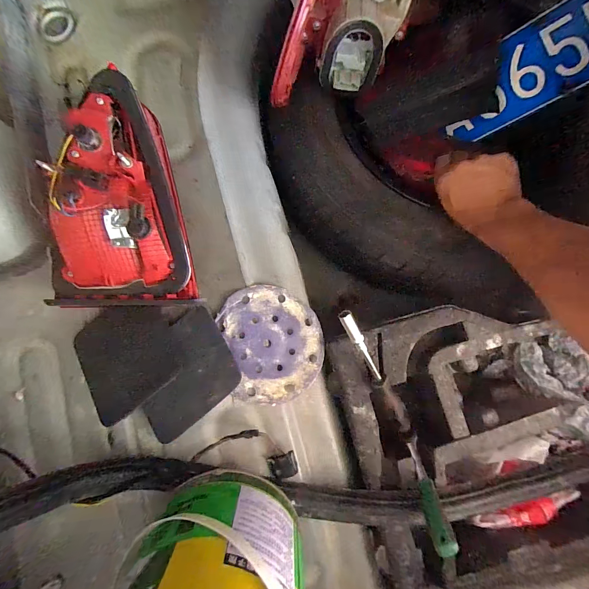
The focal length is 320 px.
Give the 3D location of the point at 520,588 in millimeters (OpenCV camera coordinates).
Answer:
(244, 317, 340)

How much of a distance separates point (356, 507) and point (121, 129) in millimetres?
489

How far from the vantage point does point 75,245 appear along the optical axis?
32.4 cm

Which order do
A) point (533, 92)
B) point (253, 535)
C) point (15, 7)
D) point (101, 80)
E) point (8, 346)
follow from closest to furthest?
point (253, 535) < point (101, 80) < point (8, 346) < point (15, 7) < point (533, 92)

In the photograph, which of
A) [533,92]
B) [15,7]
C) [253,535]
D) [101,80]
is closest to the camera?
[253,535]

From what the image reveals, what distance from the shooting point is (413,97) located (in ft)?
1.896

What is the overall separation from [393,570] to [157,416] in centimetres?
31.8

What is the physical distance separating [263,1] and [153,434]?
2.033 ft

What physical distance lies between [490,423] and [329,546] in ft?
0.799

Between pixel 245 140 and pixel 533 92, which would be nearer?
pixel 245 140

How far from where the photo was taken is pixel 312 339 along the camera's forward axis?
399mm

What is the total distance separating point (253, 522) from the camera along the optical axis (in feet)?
0.901

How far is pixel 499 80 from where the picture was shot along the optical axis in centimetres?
54.3

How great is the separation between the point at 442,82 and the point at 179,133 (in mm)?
478

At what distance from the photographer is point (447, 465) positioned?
14.51 inches

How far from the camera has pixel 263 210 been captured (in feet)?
1.390

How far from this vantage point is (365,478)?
366 millimetres

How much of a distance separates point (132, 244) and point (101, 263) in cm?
4.5

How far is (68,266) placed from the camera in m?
0.333

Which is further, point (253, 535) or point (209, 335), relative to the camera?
point (209, 335)

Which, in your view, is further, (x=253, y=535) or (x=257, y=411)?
(x=257, y=411)

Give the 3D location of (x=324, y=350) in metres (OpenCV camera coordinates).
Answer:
(0.038, 0.071, 0.400)

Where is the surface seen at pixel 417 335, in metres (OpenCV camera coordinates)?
(0.156, 0.052, 0.400)
